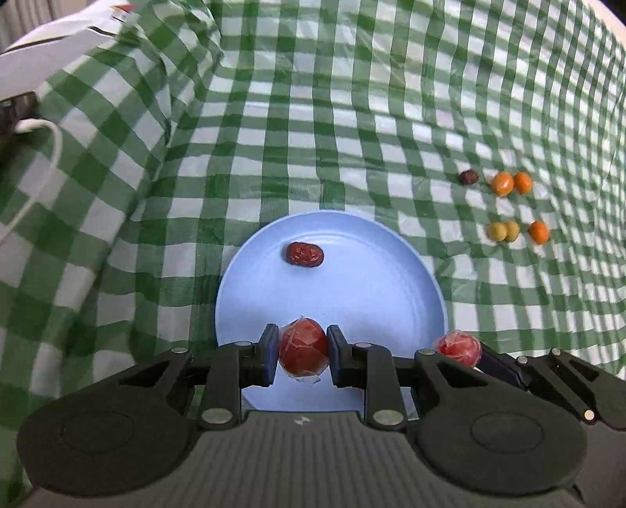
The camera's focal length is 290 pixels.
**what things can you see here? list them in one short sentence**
there's a blue plate, a couple of red plastic-wrapped fruits, dark red dates, small orange and tan round fruits, a green and white checkered cloth, a white cable and a black gripper.

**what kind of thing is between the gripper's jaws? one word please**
fruit

**From the image, estimate how long the dark red date at (304, 254) really is. (in centimeters)**
3.4 centimetres

**What's the actual width across the dark red date at (304, 254)? (in centimeters)**
2.1 centimetres

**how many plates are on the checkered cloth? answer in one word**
one

